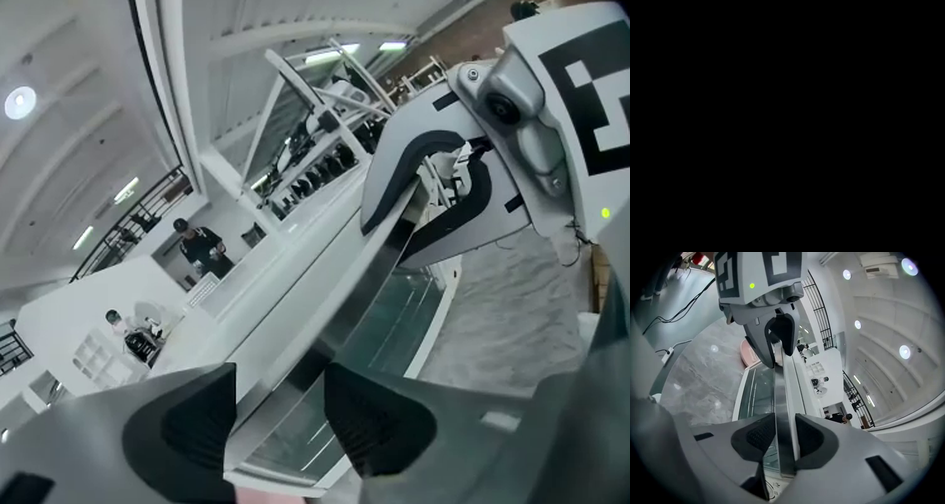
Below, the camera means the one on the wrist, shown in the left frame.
[INFO] the handle seen at x=317, y=341 distance from viewpoint: 9.6 cm
[INFO] pixel x=251, y=168 distance to camera: 215.0 cm
[INFO] real distance pixel x=369, y=143 to the handle seen at x=317, y=341: 185.4 cm
[INFO] pixel x=374, y=225 depth: 14.1 cm
